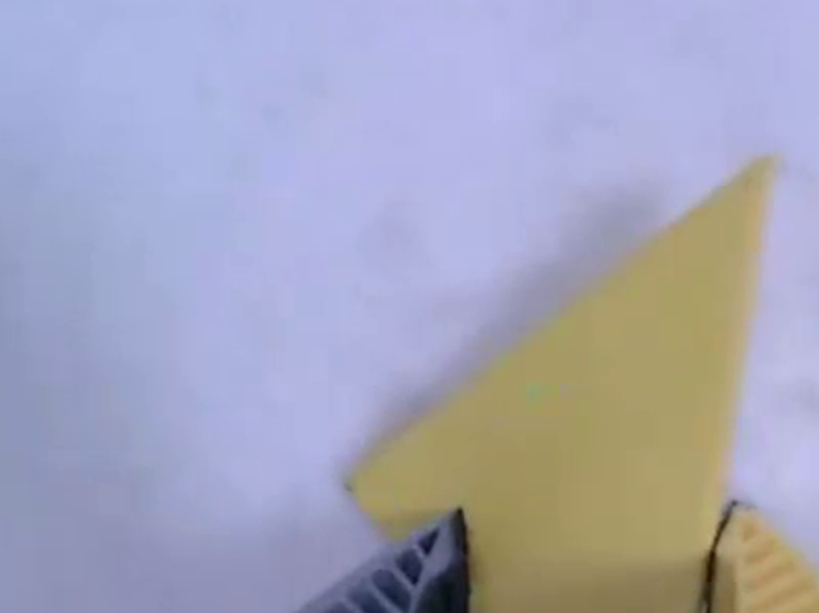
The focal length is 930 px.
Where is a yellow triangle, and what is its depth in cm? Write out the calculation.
Position in the image: (582, 446)
Edges: (394, 439), (723, 497)
Size in pixels = √((723 − 394)² + (497 − 439)²) = 334 px
Real size ≈ 4.3 cm
Distance from the camera = focal length × real size / size in pixels = 930 × 4.3 / 334 = 12.0 cm
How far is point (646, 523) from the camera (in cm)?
11.5
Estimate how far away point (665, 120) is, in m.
0.107
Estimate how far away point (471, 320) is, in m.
0.117
